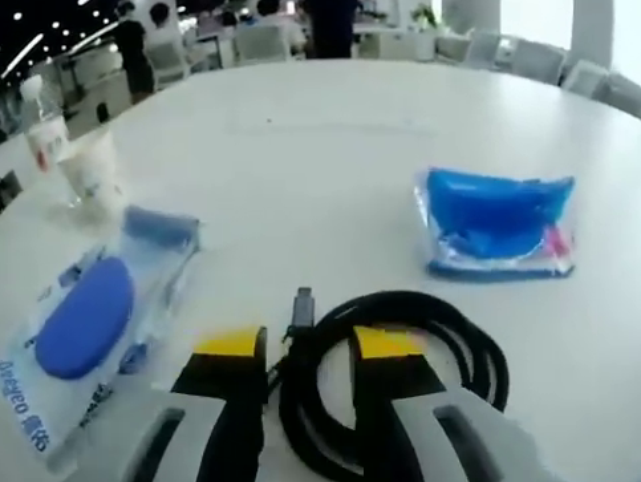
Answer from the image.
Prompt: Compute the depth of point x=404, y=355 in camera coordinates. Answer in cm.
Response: Around 8.8 cm

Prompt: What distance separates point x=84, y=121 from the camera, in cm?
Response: Around 311.6 cm

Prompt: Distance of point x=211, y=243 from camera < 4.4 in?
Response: No

